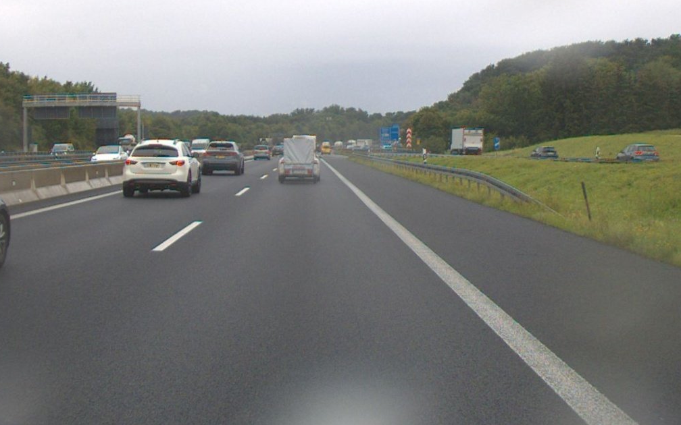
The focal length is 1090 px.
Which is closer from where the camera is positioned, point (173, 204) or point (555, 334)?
point (555, 334)

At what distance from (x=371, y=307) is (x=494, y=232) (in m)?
9.75

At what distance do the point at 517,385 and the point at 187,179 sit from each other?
977 inches

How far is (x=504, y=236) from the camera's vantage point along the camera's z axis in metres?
19.1

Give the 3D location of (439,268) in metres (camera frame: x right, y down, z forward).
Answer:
(1.25, 0.68, 13.83)

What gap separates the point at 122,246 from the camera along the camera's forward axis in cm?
1664

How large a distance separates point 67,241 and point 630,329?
34.0ft

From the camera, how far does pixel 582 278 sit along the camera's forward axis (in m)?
12.9

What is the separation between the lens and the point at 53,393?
6.74 meters

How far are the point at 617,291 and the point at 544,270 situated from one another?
213cm

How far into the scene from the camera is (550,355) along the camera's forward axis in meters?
8.23

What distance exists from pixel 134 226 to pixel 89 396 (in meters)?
14.0

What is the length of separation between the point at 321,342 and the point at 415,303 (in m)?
2.45

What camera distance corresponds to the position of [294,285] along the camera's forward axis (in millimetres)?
12224

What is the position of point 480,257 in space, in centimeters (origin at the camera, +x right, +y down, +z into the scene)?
(195, 59, 1522)

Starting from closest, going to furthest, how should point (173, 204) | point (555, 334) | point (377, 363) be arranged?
point (377, 363)
point (555, 334)
point (173, 204)

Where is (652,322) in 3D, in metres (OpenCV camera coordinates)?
(2.74, 0.91, 9.65)

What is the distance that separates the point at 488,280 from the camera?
12794 millimetres

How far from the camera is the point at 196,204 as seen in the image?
2839 centimetres

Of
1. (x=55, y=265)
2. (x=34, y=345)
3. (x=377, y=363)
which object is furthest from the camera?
(x=55, y=265)

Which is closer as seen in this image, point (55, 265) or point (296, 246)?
point (55, 265)

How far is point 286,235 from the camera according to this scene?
18731 mm

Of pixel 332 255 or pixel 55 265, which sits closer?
pixel 55 265
